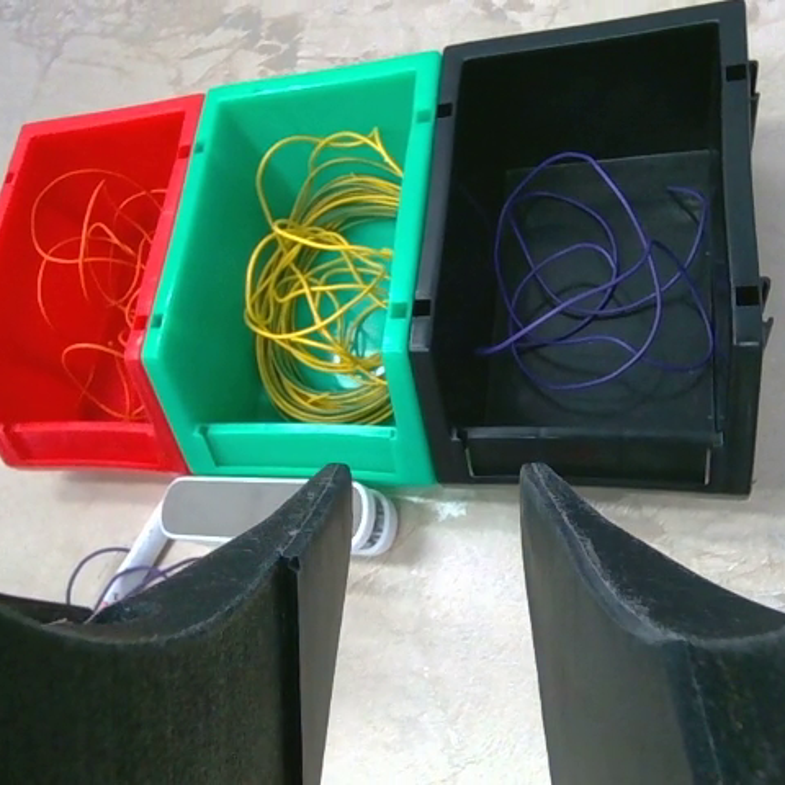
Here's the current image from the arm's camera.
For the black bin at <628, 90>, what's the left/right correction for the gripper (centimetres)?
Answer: It comes to 8.1 centimetres right.
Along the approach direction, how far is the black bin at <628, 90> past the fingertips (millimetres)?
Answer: That'd be 211 millimetres.
